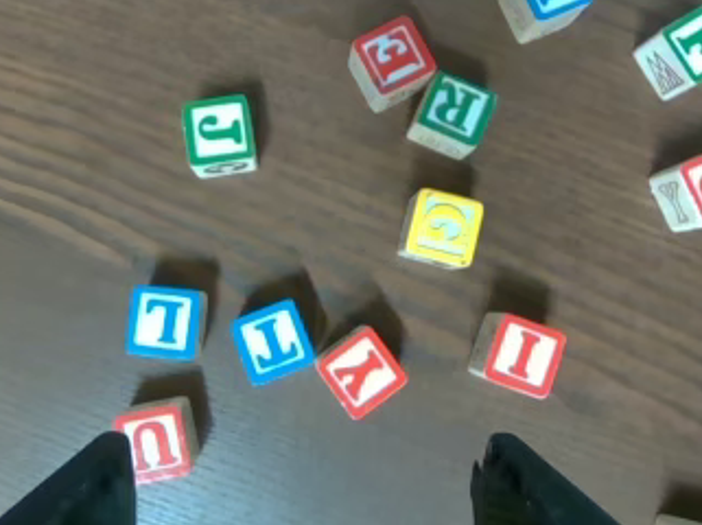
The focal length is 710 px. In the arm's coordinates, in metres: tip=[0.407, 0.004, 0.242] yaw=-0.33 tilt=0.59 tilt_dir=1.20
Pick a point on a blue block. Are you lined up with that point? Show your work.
Blue block: pixel (267, 331)
Going straight down, the gripper lands at: (282, 366)
Gap right in the image ≈ -0.006 m
Gap up in the image ≈ 0.015 m
Image right, in the arm's axes = (cos(yaw), sin(yaw)) = (cos(-0.33), sin(-0.33)) = (0.946, -0.324)
Image up, in the arm's axes = (-sin(yaw), cos(yaw)) = (0.324, 0.946)
Move = gap right × image right + gap up × image up = -0.006 × (0.946, -0.324) + 0.015 × (0.324, 0.946) = (-0.001, 0.016) m
New position = tip + move = (0.407, 0.004) + (-0.001, 0.016) = (0.406, 0.020) m
Length of the move = √((-0.001)² + 0.016²) = 0.016 m
Lined up (within 0.02 m)? 0.016 < 0.02, so yes
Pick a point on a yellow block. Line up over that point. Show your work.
Yellow block: pixel (438, 230)
Going straight down, the gripper lands at: (282, 366)
Gap right in the image ≈ 0.069 m
Gap up in the image ≈ 0.061 m
Image right, in the arm's axes = (cos(yaw), sin(yaw)) = (cos(-0.33), sin(-0.33)) = (0.946, -0.324)
Image up, in the arm's axes = (-sin(yaw), cos(yaw)) = (0.324, 0.946)
Move = gap right × image right + gap up × image up = 0.069 × (0.946, -0.324) + 0.061 × (0.324, 0.946) = (0.085, 0.035) m
New position = tip + move = (0.407, 0.004) + (0.085, 0.035) = (0.492, 0.039) m
Length of the move = √(0.085² + 0.035²) = 0.092 m
Lined up to begin with (within 0.02 m)? 0.092 ≥ 0.02, so no
